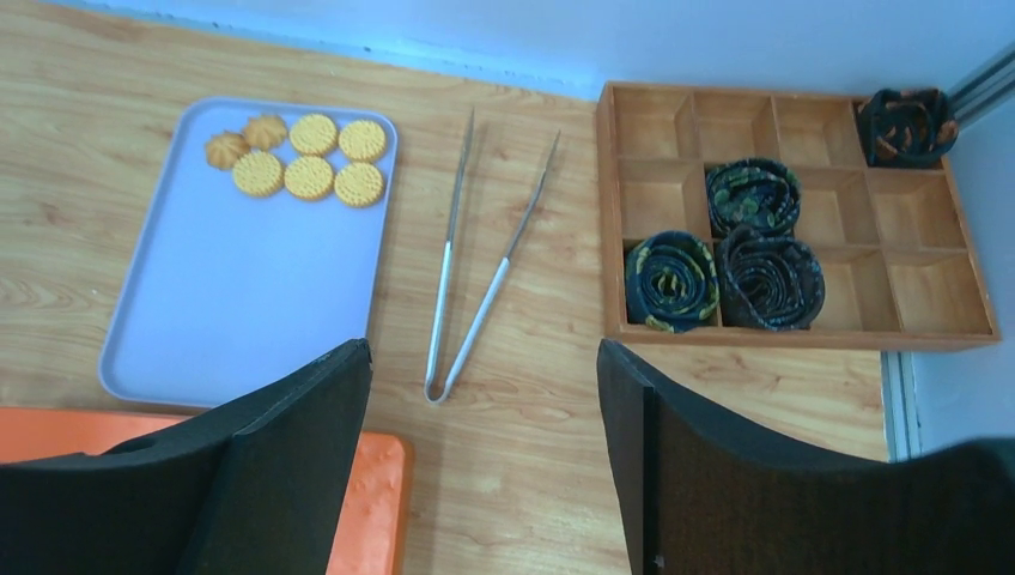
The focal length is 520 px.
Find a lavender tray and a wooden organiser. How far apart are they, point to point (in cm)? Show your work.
Lavender tray: at (248, 290), depth ≈ 47.3 cm
Wooden organiser: at (882, 228), depth ≈ 51.3 cm
Difference across the image ≈ 62.0 cm
Depth difference = 51.3 − 47.3 = 4.0 cm
Straight-line distance = √(difference across the image² + depth difference²) = √(62.0² + 4.0²) = 62.1 cm
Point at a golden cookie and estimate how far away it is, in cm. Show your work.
Pixel: (357, 179)
Edge pixels: (334, 185), (383, 185)
Span in pixels = 383 − 334 = 49 px
Real span ≈ 4.8 cm
Distance from the camera = focal length × real span / span in pixels = 520 × 4.8 / 49 = 50.9 cm
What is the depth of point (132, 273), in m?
0.47
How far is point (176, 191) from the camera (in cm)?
50.2
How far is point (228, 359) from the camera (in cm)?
45.2
